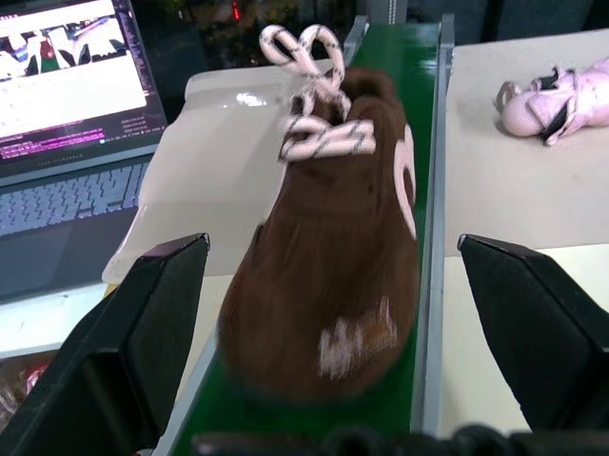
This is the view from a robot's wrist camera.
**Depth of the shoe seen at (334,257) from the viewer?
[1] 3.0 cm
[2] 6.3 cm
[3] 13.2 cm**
[3]

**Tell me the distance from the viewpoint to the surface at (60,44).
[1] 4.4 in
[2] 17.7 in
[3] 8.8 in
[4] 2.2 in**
[2]

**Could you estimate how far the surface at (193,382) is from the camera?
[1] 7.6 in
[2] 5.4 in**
[2]

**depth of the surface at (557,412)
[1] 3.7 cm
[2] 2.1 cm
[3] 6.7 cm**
[3]

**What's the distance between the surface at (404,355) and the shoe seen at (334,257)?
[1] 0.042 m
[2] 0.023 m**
[1]

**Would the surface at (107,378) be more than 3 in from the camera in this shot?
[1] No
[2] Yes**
[1]

